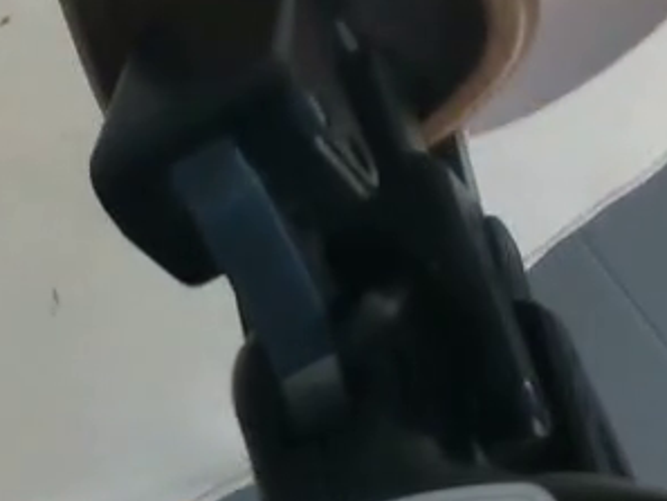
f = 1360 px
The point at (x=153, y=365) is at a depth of 53.9 cm.
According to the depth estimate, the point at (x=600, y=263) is 136.0 cm from the camera.
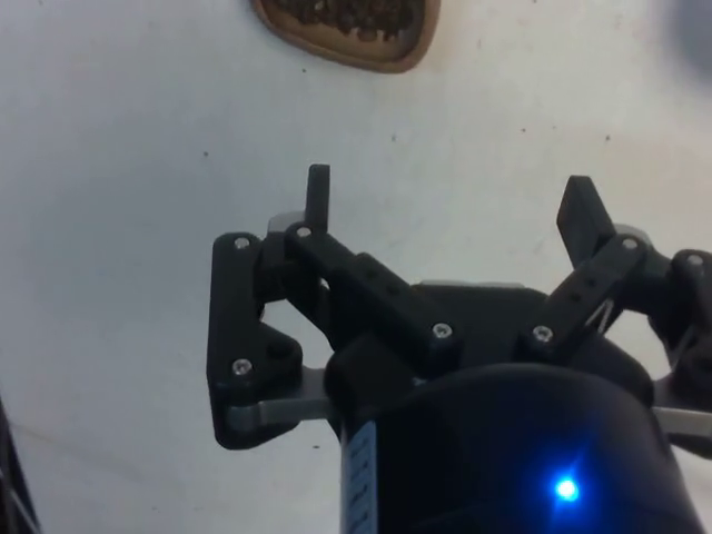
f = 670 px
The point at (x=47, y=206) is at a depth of 45.1 cm.
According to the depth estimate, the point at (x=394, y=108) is 39.8 cm from the camera.
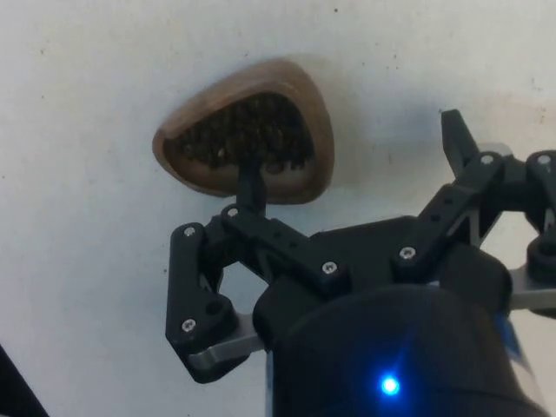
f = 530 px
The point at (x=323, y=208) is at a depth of 30.8 cm.
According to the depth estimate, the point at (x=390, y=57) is 24.6 cm from the camera.
